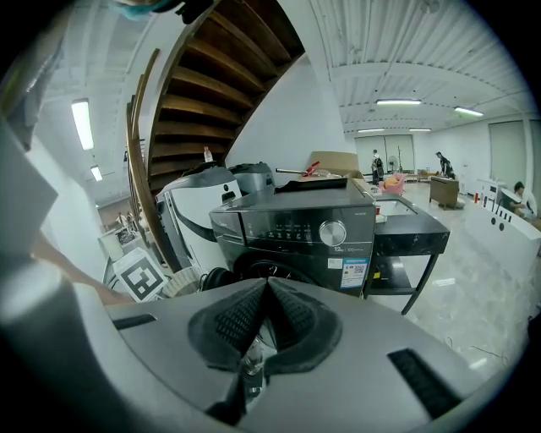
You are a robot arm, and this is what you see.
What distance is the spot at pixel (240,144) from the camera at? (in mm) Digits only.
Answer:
1820
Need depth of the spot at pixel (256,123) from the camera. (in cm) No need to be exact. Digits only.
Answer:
161
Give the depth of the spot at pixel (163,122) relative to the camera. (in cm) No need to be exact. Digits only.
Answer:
88
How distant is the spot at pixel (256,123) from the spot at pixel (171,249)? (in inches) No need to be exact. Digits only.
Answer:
82
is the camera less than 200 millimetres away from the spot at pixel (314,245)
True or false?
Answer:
False
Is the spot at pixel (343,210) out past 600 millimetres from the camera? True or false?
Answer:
False
